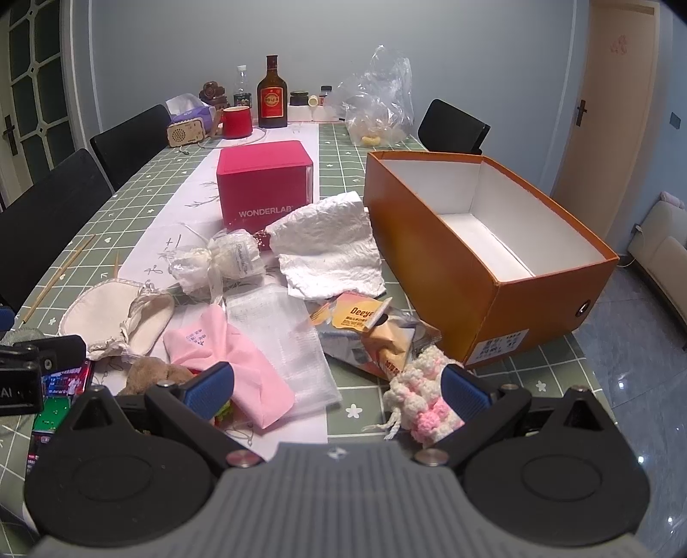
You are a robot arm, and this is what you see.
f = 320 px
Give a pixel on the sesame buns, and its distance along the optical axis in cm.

This photo doesn't show any sesame buns.

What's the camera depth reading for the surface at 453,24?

Approximately 84.7 centimetres.

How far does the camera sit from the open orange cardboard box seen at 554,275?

Approximately 22.9 centimetres.

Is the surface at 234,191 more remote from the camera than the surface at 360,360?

Yes.

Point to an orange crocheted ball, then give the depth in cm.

I can't find the orange crocheted ball in this picture.

